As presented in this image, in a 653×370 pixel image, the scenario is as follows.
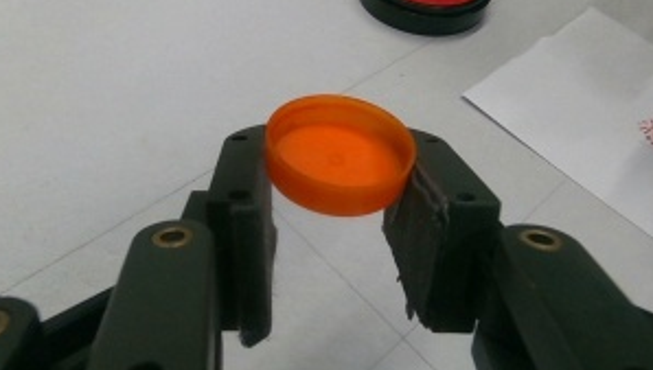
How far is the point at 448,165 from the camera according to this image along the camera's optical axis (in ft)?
0.293

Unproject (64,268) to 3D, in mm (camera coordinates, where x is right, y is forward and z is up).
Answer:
(-86, 149, -27)

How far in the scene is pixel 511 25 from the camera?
10.21 inches

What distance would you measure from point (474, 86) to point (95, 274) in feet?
0.587

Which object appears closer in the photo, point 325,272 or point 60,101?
point 325,272

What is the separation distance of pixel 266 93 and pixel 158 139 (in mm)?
51

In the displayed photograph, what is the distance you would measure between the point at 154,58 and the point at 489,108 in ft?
0.500

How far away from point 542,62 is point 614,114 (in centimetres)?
4.1

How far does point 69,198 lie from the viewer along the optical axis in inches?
6.52

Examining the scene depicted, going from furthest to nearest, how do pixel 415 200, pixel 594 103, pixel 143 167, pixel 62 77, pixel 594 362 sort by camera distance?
1. pixel 594 103
2. pixel 62 77
3. pixel 143 167
4. pixel 415 200
5. pixel 594 362

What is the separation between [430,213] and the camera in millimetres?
82

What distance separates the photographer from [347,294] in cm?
15.6

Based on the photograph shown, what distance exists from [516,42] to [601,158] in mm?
78

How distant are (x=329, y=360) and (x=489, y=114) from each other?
0.430 feet

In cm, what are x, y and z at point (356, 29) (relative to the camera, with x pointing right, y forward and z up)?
(1.4, 24.4, 7.8)

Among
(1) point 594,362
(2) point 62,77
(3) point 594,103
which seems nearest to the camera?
(1) point 594,362

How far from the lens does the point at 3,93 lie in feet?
0.633

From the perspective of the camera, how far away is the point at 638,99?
231 millimetres

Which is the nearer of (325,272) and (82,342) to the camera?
(82,342)

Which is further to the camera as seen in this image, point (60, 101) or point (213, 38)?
point (213, 38)

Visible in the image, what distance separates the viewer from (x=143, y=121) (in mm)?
192

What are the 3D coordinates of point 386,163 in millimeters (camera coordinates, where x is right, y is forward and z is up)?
(11, 86, 4)

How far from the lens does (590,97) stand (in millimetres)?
228
